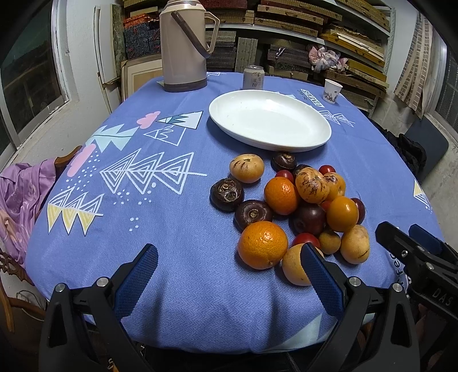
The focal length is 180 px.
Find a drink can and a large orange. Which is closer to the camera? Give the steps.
Drink can: at (253, 77), depth: about 43.6 cm
Large orange: at (262, 244), depth: about 14.3 cm
Compare the depths: 14.3 < 43.6
Answer: large orange
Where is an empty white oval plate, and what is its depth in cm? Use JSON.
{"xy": [269, 120], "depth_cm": 35.6}
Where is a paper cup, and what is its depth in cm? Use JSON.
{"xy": [332, 90], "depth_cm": 48.0}
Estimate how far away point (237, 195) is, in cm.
20.4
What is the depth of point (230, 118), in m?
0.348
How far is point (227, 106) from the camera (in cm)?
37.0
